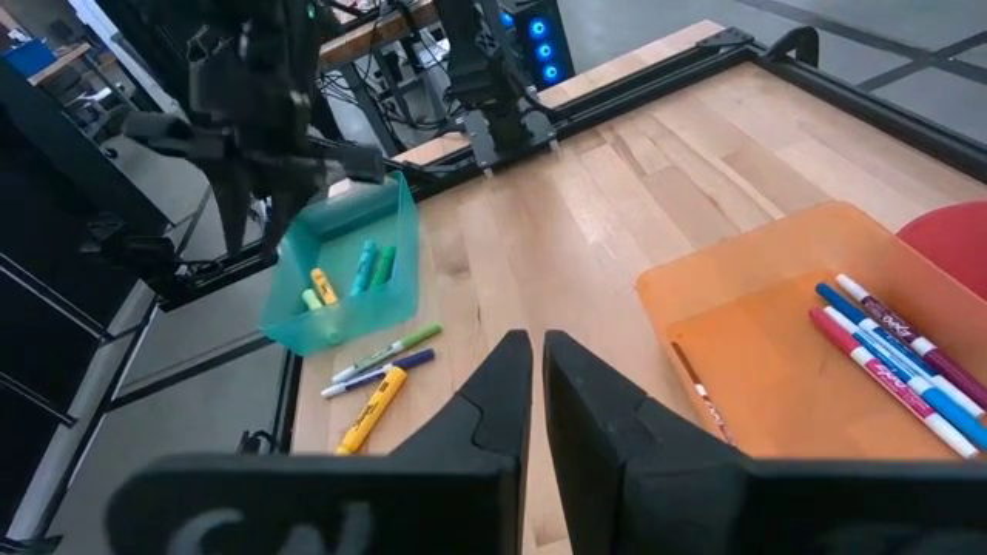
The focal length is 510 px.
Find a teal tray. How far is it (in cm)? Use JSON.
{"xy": [372, 213], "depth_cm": 78.9}
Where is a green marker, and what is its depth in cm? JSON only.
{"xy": [423, 333], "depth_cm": 57.0}
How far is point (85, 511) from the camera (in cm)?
184.2
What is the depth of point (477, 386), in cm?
7.7
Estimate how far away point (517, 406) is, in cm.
7.2
